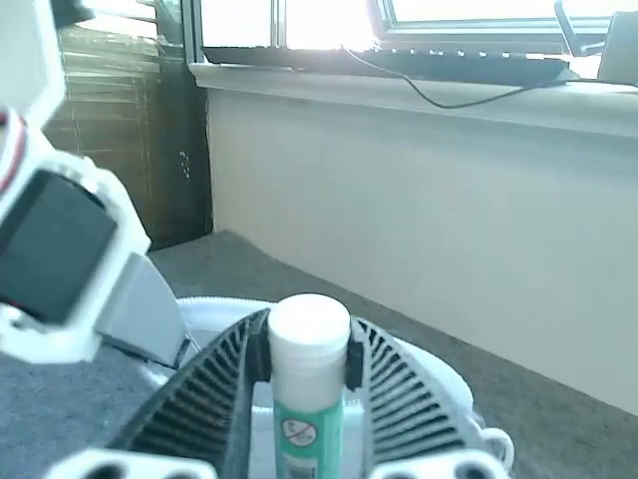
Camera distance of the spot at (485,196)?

Its depth is about 453 millimeters.

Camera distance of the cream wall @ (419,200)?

Its depth is about 504 millimeters.

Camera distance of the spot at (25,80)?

Its depth is about 108 millimeters.

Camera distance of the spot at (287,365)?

Its depth is about 114 millimeters.

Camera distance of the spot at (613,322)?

Its depth is about 409 millimeters.

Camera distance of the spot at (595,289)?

Its depth is about 411 millimeters.

